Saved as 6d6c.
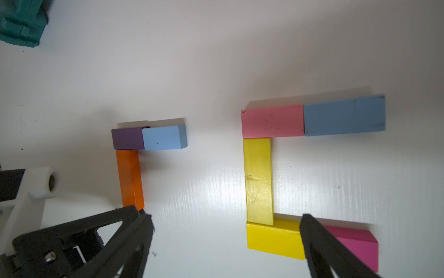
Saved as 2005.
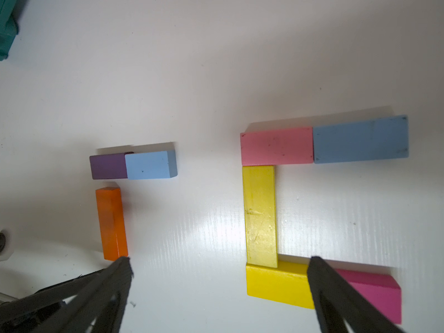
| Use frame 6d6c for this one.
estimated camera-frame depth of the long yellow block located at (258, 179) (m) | 0.168 |
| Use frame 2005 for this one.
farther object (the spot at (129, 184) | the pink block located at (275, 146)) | spot at (129, 184) |
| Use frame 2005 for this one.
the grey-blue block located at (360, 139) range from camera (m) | 0.145 |
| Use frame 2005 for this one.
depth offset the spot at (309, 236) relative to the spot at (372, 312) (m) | 0.113 |
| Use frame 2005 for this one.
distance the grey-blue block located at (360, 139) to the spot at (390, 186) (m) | 0.049 |
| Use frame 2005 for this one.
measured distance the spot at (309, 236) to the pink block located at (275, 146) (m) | 0.086 |
